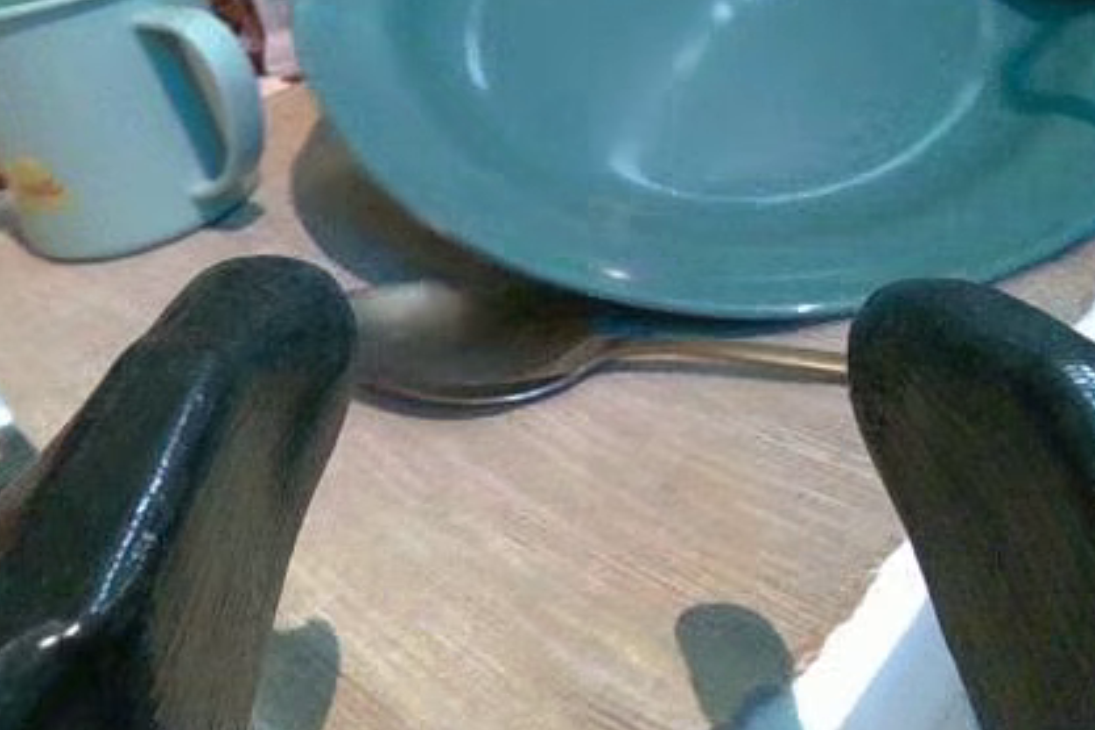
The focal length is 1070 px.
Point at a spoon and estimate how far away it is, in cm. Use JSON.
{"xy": [494, 345], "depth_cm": 22.2}
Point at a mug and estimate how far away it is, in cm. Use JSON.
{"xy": [111, 95], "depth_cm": 29.8}
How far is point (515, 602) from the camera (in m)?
0.165
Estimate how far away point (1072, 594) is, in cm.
6.9
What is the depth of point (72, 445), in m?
0.070
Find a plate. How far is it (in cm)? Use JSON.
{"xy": [665, 11], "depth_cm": 29.1}
